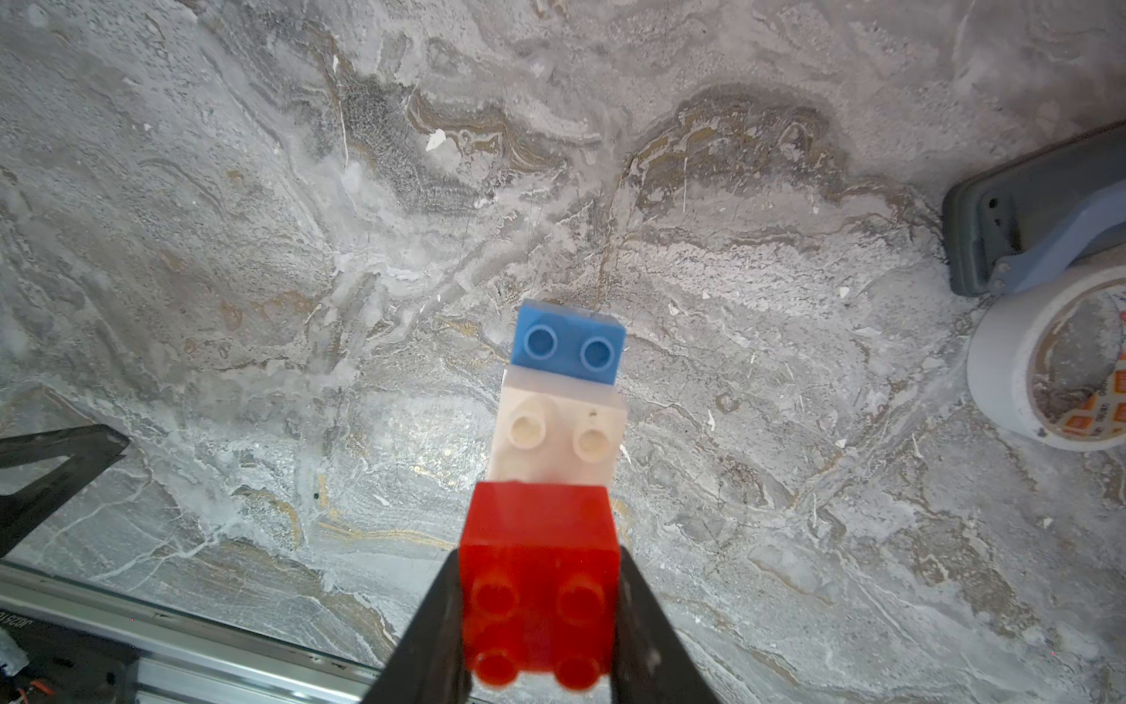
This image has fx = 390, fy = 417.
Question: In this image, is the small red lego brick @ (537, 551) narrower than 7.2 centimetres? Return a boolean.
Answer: True

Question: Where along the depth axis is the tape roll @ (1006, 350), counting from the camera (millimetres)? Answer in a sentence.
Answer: The camera is separated from the tape roll @ (1006, 350) by 212 millimetres.

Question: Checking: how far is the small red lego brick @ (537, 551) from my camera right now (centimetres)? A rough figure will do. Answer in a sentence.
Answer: The small red lego brick @ (537, 551) has a depth from the camera of 8 centimetres.

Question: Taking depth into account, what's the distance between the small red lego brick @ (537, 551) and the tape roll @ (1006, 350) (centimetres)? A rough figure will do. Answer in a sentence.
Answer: The distance of the small red lego brick @ (537, 551) from the tape roll @ (1006, 350) is about 29 centimetres.

